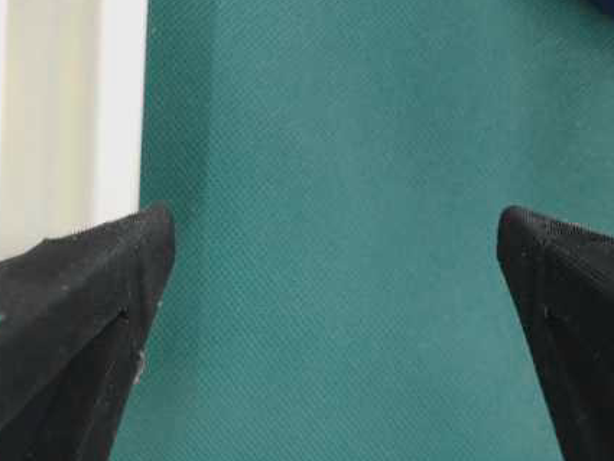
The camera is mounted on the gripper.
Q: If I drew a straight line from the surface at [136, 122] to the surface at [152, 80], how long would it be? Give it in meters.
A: Roughly 0.041 meters.
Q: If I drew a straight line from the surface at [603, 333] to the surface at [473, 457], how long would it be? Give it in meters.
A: Roughly 0.136 meters.
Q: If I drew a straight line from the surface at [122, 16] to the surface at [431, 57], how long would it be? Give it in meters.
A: Roughly 0.084 meters.
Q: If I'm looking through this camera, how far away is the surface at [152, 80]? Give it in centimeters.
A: Looks like 23.4 centimeters.
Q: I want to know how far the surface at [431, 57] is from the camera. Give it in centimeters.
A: About 23.7 centimeters.
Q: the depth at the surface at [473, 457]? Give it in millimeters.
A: The surface at [473, 457] sits about 242 millimeters away.
